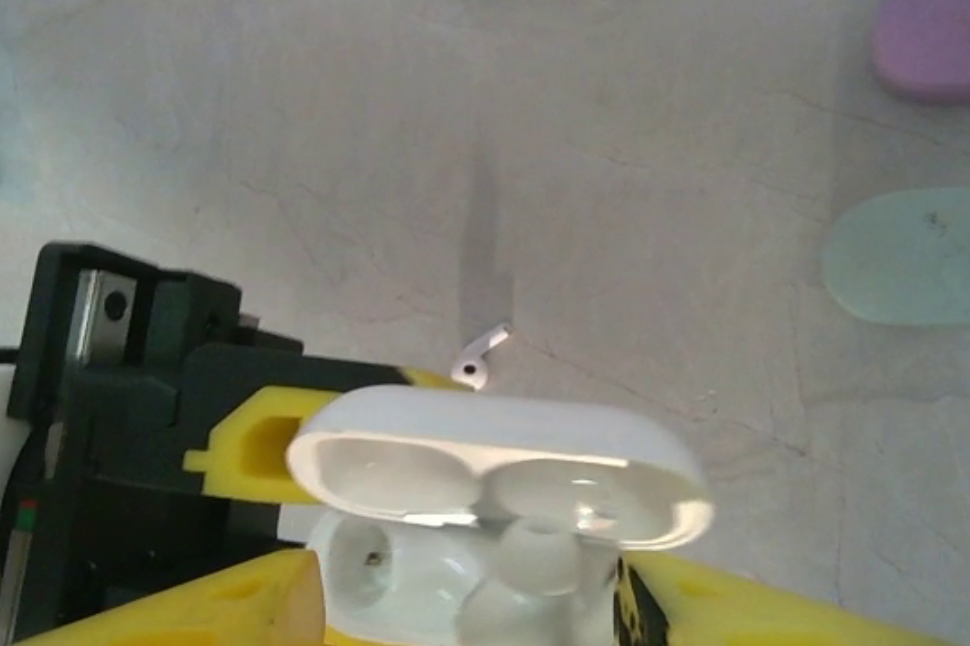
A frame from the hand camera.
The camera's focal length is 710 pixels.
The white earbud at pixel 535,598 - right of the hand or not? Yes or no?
Yes
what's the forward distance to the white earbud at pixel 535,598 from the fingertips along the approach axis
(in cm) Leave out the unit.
0.8
